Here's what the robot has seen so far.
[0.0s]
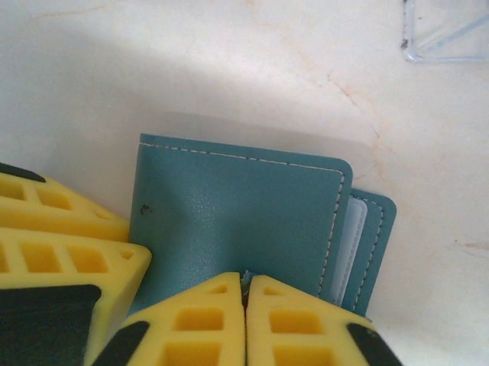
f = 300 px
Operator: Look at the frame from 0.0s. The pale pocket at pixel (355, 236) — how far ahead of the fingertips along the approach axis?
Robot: For the fingertips to be even with the pale pocket at pixel (355, 236), the arm must advance 0.3 inches.
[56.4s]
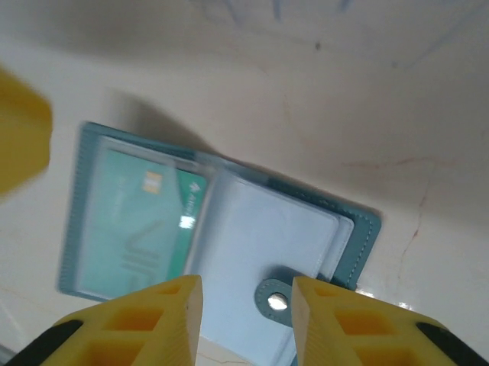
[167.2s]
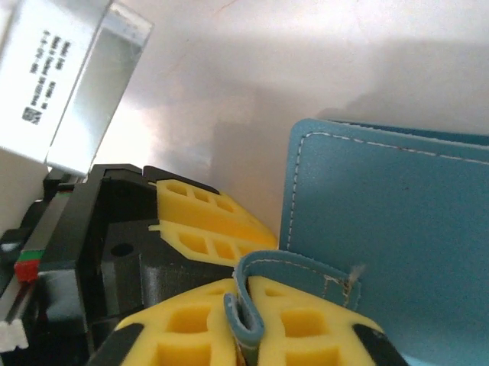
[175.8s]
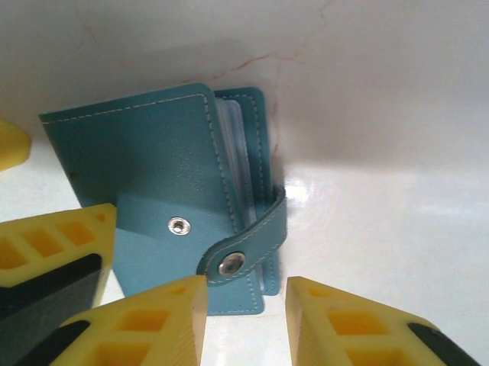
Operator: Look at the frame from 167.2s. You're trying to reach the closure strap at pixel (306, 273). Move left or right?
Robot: To line up with the closure strap at pixel (306, 273), the gripper must shift right.
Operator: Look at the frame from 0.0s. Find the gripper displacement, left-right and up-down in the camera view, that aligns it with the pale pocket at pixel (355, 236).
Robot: To aim the arm at the pale pocket at pixel (355, 236), jog it 1.3 inches right and 0.6 inches up.
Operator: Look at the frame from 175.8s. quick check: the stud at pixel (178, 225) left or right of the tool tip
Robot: The side of the gripper that the stud at pixel (178, 225) is on is the left.
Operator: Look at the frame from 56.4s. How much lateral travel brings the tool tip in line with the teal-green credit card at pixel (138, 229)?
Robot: In the left-right direction, the teal-green credit card at pixel (138, 229) is displaced from the claw by 2.3 inches left.
